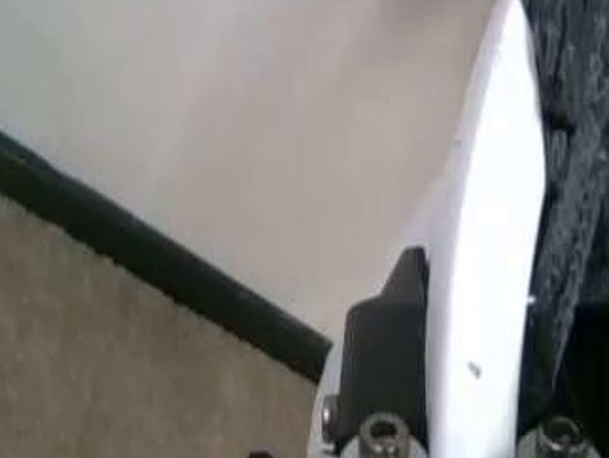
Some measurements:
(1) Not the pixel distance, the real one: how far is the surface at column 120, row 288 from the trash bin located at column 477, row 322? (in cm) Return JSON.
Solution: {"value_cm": 51.1}
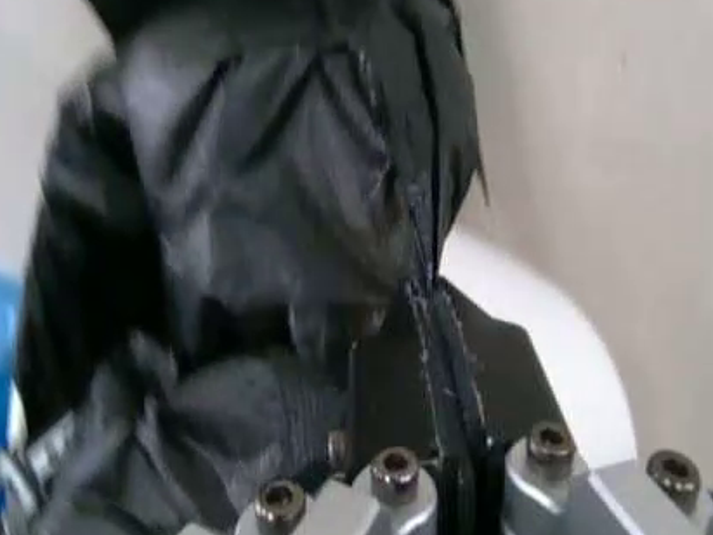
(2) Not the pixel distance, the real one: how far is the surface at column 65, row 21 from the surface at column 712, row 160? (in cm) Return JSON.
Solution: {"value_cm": 49.9}
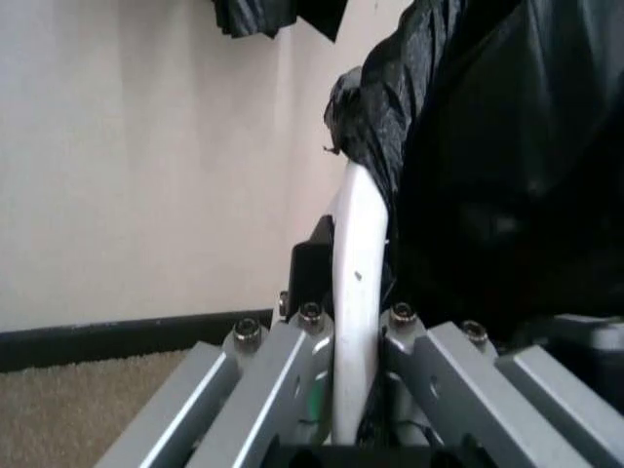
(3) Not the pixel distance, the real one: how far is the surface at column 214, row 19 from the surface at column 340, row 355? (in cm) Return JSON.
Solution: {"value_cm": 33.9}
